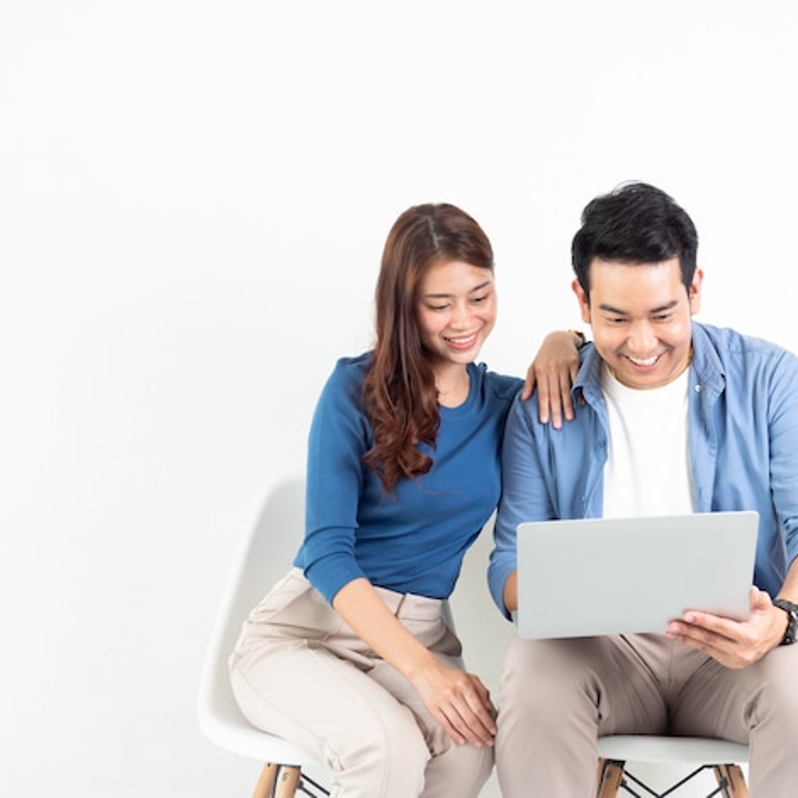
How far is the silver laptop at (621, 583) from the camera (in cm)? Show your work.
Opposite edges: (517, 581), (754, 569)
Actual span ~ 32.8 cm
Apparent span = sqrt((754 - 517)**2 + (581 - 569)**2) = 237 px
Focal length ~ 1280 px
Depth = focal length * actual span / apparent span = 1280 * 32.8 / 237 = 177.1 cm
